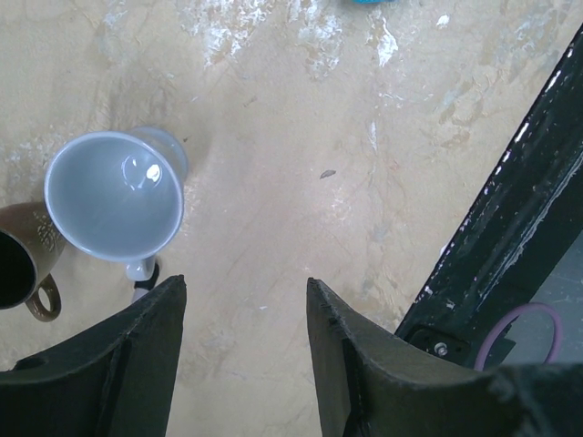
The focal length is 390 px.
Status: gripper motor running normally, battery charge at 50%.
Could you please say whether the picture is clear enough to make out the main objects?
Yes, the picture is clear enough to make out the main objects.
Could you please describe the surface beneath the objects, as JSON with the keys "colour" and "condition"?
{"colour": "beige", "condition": "worn and marked"}
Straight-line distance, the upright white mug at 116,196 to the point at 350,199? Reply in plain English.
Around 20.0 centimeters, point to point.
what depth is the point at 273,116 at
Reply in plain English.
Roughly 32.6 centimeters from the viewpoint.
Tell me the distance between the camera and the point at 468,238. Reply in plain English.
38.7 centimeters or so.
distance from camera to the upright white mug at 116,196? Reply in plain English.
29.6 centimeters, roughly.
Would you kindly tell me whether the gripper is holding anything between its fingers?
No, there is nothing between the gripper's fingers.
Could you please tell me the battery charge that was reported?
50%
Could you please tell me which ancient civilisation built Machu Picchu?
The Inca
